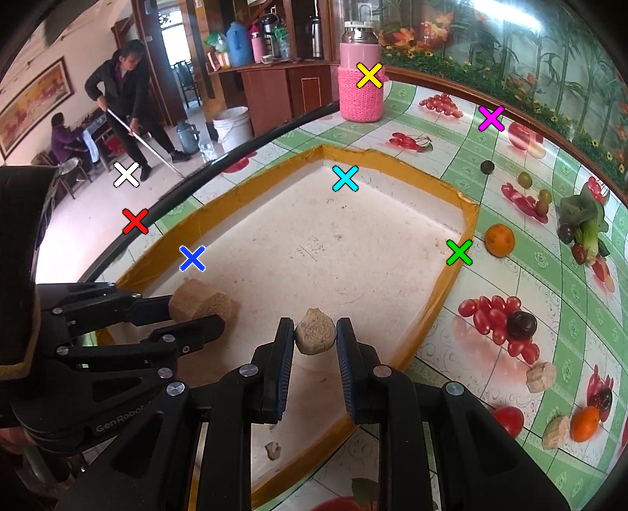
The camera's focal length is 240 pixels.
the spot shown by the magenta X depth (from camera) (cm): 31
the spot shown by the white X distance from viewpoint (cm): 204
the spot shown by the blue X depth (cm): 21
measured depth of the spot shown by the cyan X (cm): 26
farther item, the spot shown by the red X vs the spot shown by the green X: spot shown by the red X
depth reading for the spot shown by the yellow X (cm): 28
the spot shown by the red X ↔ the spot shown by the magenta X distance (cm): 62
